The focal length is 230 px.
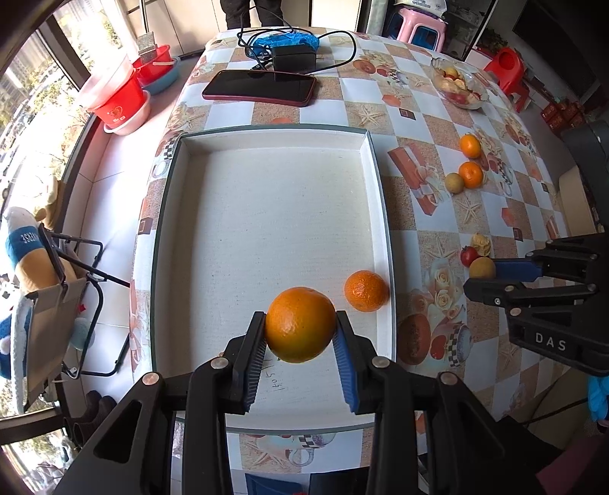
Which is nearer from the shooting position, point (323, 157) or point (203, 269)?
point (203, 269)

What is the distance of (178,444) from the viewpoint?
17.2 centimetres

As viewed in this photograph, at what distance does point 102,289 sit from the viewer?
0.76m

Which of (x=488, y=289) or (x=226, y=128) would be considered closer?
(x=488, y=289)

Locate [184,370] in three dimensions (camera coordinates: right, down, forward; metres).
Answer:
(-0.112, 0.109, 0.192)

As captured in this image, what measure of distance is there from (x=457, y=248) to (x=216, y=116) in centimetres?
35.3

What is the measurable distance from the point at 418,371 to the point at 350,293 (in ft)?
0.40

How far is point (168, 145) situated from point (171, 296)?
0.650ft

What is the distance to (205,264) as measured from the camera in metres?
0.21

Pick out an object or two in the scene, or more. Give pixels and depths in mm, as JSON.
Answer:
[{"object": "white tray", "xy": [375, 178], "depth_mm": 212}, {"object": "smaller orange", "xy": [366, 291], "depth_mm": 178}, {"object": "phone", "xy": [261, 87], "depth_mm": 267}]

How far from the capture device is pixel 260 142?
0.24 meters

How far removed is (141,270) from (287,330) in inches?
7.98

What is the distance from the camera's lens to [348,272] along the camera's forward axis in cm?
21.8

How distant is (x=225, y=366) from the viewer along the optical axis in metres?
0.07

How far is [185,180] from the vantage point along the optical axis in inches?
9.26

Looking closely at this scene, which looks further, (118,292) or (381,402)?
(118,292)

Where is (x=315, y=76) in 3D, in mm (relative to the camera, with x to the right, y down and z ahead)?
(27, -291, 286)

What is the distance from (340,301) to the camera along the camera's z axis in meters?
0.21
